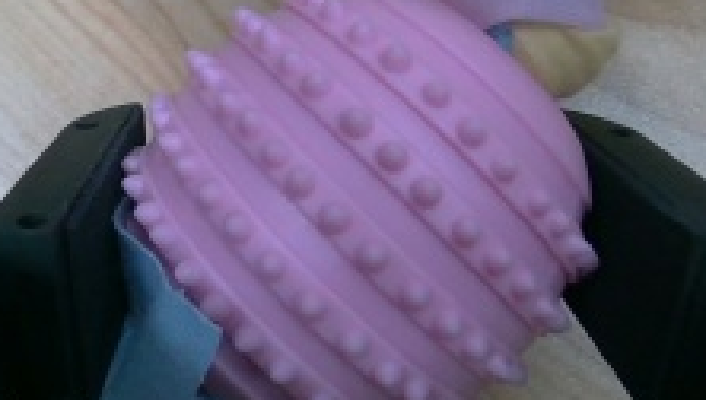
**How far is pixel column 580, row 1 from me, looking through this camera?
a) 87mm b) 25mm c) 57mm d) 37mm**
a)

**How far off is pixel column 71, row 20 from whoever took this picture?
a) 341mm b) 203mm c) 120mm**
c)

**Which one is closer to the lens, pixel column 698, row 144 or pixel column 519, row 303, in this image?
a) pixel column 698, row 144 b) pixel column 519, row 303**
b)

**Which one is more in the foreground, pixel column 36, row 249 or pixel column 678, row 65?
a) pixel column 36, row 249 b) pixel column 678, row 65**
a)

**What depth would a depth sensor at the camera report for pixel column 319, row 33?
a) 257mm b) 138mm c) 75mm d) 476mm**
c)

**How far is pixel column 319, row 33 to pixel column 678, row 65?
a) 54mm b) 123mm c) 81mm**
c)

